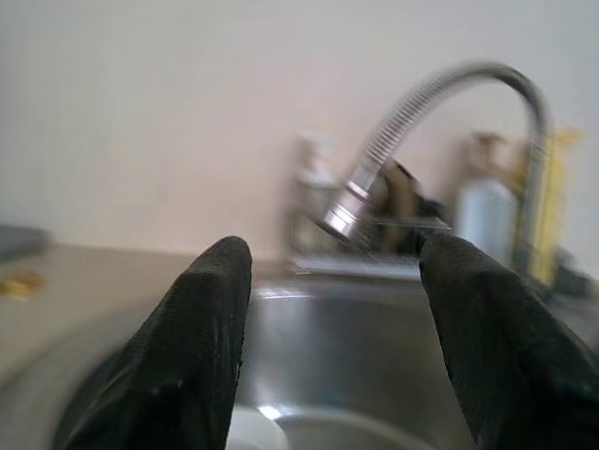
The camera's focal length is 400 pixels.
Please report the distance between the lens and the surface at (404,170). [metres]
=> 0.470 metres
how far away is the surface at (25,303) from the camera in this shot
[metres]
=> 0.418 metres
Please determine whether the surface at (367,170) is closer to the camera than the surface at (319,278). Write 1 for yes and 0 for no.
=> 1
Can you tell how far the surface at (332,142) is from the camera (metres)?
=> 0.549 metres
